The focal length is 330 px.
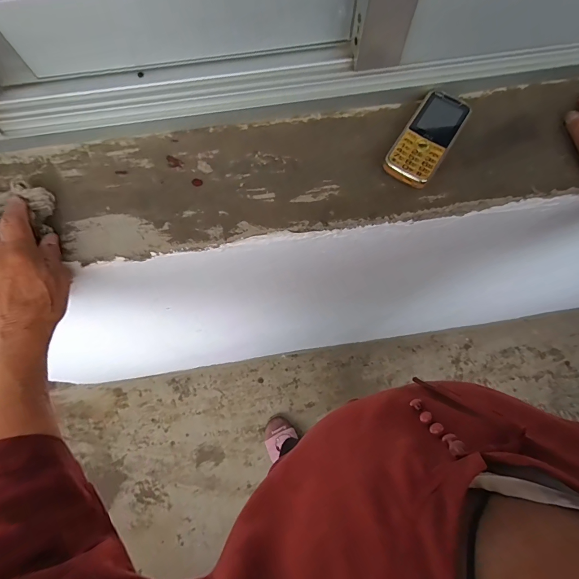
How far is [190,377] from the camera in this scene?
1.392 meters

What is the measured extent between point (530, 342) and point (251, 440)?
4.156 ft

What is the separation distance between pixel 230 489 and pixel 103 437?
1.816ft

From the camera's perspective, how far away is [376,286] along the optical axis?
47.31 inches

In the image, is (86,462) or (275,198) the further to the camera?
(86,462)

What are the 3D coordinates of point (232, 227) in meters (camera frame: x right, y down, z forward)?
(-0.065, -0.070, 0.375)

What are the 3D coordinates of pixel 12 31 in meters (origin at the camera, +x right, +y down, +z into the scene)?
(-0.283, -0.263, 0.336)

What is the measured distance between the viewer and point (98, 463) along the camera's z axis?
51.31 inches

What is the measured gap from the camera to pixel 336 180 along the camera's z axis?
1.276ft

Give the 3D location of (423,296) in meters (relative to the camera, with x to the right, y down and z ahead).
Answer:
(0.447, 0.022, 1.099)

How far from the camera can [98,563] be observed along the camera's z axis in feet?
0.814

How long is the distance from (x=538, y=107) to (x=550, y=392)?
138.6cm

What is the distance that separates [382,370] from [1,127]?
1.350 m

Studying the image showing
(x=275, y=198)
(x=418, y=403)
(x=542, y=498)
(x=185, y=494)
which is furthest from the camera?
(x=185, y=494)

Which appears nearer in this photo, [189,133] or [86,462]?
[189,133]

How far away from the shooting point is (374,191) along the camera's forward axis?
1.254 feet

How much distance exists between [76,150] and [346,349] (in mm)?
1270

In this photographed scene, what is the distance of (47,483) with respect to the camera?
270 millimetres

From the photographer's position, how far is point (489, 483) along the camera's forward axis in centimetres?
19.7

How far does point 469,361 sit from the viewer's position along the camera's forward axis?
1388 mm

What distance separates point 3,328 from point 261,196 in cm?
27.9

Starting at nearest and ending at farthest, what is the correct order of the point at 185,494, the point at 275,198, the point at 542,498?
the point at 542,498, the point at 275,198, the point at 185,494

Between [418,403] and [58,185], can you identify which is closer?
[418,403]
